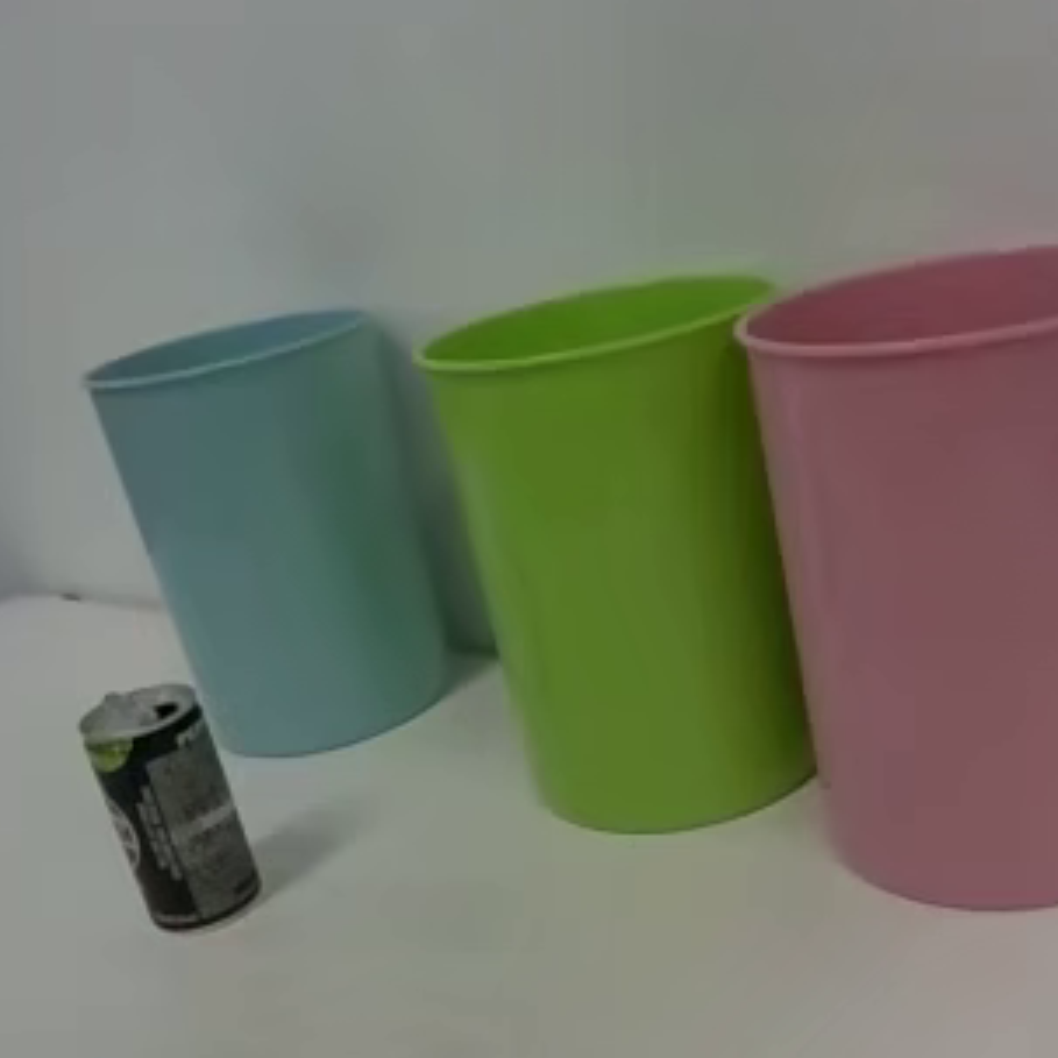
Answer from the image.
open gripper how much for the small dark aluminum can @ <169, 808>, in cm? Roughly 5 cm.
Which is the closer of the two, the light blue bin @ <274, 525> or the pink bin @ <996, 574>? The pink bin.
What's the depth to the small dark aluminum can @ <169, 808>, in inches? Roughly 23 in.
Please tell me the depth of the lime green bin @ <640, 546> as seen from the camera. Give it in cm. Roughly 54 cm.
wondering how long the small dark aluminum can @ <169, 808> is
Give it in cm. Roughly 11 cm.
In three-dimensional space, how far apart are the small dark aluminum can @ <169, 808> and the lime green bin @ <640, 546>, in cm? Roughly 23 cm.
